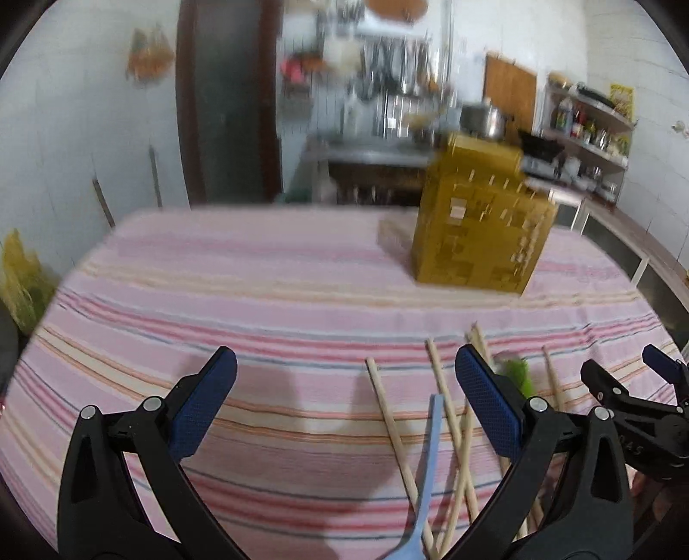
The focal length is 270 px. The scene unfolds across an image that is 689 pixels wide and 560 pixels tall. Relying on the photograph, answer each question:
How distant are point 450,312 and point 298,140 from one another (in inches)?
55.21

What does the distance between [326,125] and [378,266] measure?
1288 millimetres

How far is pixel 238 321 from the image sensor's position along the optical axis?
239 millimetres

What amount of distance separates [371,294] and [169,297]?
228 millimetres

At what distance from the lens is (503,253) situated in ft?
0.864

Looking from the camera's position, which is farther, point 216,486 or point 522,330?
point 522,330

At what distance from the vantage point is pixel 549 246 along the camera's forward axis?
389 mm

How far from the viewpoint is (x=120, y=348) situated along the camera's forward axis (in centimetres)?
18.7

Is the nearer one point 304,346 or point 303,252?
point 304,346

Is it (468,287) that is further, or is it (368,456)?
(468,287)

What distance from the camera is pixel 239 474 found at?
128 millimetres

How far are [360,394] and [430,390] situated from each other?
56 mm

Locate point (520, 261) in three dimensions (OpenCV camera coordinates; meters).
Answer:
(0.209, -0.016, 0.265)

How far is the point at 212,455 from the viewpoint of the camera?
0.444 feet

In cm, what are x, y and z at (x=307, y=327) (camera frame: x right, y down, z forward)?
(-3.4, 4.8, 24.0)

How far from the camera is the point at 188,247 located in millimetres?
332

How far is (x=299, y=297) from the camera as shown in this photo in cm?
27.0
